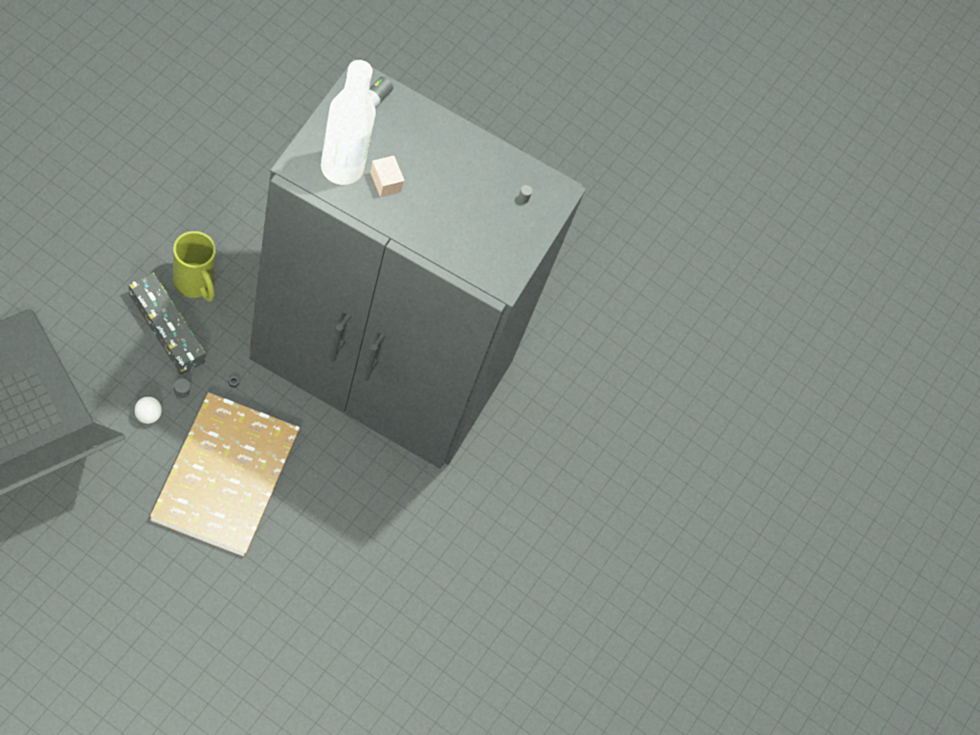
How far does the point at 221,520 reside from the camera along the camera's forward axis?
276.4 centimetres

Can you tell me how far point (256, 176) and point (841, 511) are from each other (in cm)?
117.9

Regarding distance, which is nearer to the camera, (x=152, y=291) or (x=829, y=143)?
(x=152, y=291)

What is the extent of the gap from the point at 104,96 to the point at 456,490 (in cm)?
95.7

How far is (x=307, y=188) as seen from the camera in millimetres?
2415

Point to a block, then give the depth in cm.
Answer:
(387, 176), 241.0 cm

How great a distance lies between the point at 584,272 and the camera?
10.185ft

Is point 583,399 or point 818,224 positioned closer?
point 583,399

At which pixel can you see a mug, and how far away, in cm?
[194, 265], 296.9 cm

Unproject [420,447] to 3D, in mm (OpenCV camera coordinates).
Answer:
(-114, 132, 2857)

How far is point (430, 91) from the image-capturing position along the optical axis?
3.216m

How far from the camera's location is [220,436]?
9.270ft

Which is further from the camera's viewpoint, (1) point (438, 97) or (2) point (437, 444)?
(1) point (438, 97)

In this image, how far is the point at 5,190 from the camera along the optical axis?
297.2 cm

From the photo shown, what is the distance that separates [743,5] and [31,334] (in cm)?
153.6

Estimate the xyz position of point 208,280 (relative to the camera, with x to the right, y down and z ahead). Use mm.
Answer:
(-465, -143, 2864)

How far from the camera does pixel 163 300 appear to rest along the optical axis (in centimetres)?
289.2

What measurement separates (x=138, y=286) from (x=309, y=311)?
38.8 cm

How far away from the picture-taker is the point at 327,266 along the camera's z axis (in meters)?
2.524
